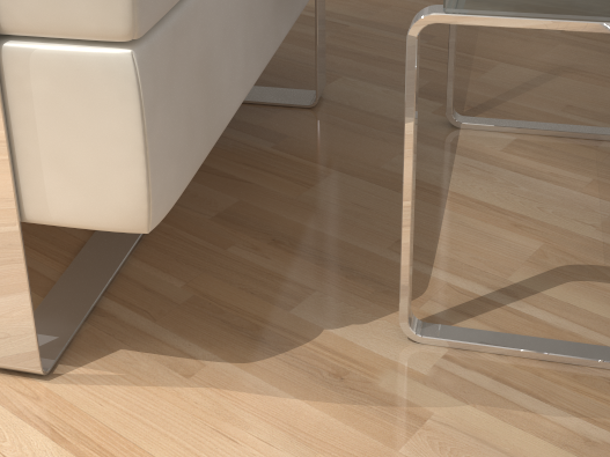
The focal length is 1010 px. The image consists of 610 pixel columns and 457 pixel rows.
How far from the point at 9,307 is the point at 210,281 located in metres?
0.27

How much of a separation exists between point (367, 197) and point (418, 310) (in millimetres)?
254

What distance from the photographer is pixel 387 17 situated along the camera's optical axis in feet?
6.43

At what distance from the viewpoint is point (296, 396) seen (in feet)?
3.40

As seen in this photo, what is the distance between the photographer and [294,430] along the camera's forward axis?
1.00 m

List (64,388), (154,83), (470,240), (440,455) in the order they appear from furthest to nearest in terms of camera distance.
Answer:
(470,240) > (64,388) > (440,455) > (154,83)

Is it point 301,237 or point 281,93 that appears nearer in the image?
point 301,237

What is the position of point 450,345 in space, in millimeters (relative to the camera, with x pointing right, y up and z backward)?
(151, -120, -1096)

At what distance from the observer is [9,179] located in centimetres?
93

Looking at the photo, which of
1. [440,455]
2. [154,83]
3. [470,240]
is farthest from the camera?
[470,240]

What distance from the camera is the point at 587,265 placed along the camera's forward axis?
123 centimetres

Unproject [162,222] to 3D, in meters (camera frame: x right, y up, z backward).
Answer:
(-0.18, 0.01, -1.32)

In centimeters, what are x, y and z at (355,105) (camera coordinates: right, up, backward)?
(8, 20, -161)

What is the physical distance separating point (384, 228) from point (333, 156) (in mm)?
204

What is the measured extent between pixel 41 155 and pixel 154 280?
33 cm

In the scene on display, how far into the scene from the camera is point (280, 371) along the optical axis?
3.50 feet

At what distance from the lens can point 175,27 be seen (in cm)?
92

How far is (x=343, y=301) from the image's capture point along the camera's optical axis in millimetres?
1169

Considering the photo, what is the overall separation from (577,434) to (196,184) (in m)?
0.63

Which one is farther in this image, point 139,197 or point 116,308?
point 116,308

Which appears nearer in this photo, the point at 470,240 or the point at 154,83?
the point at 154,83

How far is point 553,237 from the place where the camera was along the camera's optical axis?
50.3 inches

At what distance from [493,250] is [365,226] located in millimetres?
162
